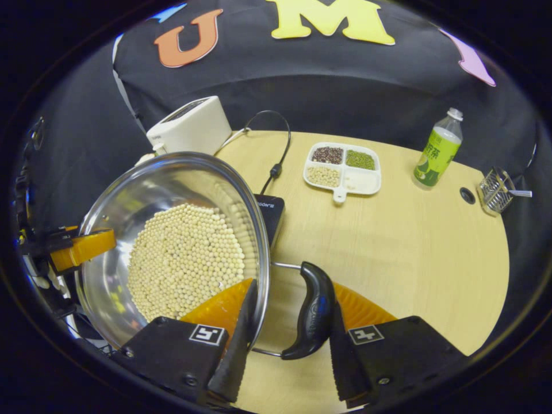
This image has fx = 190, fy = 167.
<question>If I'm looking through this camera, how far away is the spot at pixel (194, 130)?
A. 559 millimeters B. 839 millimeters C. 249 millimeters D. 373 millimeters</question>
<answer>D. 373 millimeters</answer>
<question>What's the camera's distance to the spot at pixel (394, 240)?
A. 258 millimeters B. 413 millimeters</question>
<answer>A. 258 millimeters</answer>
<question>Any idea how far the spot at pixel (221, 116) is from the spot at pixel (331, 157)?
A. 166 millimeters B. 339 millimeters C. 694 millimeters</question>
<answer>B. 339 millimeters</answer>
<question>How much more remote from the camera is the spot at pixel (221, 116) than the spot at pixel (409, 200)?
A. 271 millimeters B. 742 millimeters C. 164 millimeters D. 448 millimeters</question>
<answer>C. 164 millimeters</answer>
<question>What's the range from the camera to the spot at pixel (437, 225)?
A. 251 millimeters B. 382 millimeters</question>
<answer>A. 251 millimeters</answer>
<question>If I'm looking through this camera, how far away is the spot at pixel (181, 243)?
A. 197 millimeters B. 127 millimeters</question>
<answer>A. 197 millimeters</answer>
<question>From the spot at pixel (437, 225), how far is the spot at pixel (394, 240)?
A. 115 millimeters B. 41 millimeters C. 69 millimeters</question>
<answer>A. 115 millimeters</answer>
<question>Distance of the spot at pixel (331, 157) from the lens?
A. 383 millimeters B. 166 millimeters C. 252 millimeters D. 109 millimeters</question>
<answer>A. 383 millimeters</answer>
